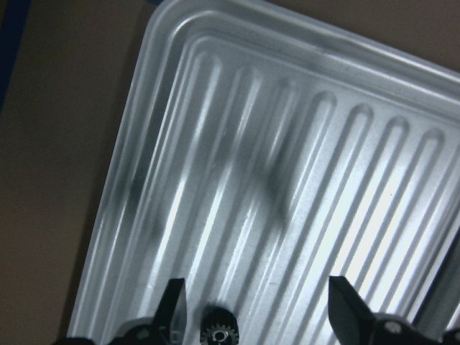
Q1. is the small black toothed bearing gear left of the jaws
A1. Yes.

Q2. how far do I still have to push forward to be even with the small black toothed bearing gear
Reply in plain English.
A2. Roughly 18 millimetres ahead of the tips.

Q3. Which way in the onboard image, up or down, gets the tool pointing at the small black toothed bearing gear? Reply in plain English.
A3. Looks like down.

